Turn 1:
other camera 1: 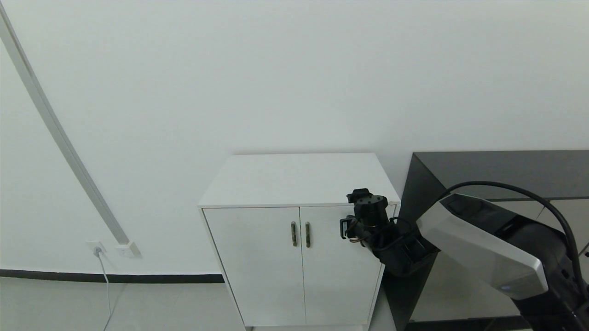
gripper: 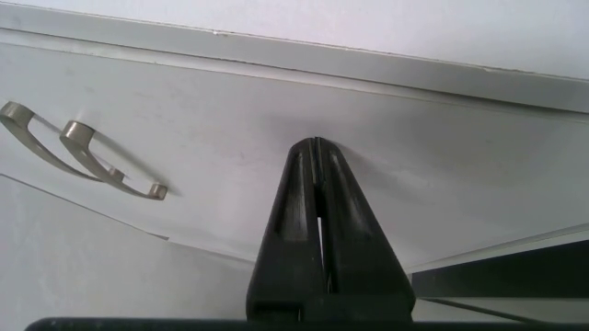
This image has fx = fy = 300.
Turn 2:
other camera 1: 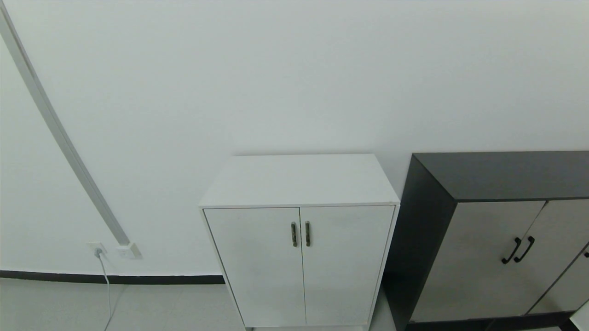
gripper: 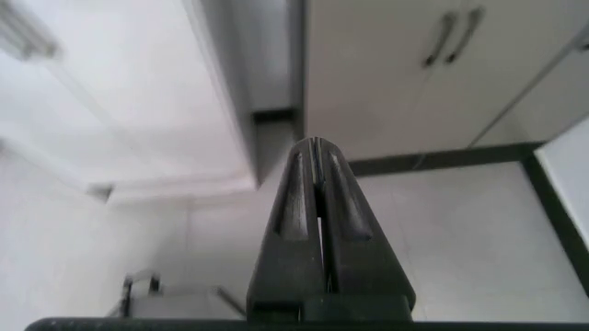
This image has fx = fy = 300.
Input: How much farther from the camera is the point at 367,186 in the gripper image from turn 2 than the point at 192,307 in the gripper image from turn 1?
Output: 23.5 centimetres
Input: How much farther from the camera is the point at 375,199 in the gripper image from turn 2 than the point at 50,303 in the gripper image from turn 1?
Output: 27.9 centimetres
